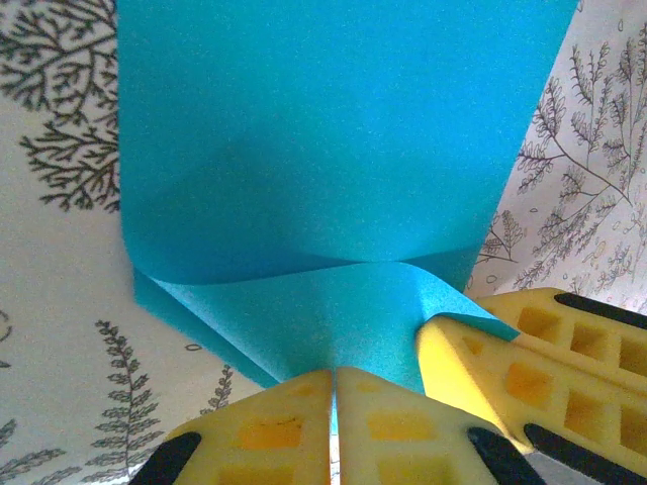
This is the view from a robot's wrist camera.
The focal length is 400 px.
Operator: What's the left-right and up-down distance between where the gripper is pointing and the turquoise paper at (315, 143)?
A: left by 0.4 centimeters, up by 5.6 centimeters
B: left by 0.4 centimeters, down by 5.6 centimeters
Robot: A: left by 0.4 centimeters, up by 5.6 centimeters
Operator: how much further forward from the jaw tips to the turquoise paper at (315, 143)
Robot: 0.8 centimeters
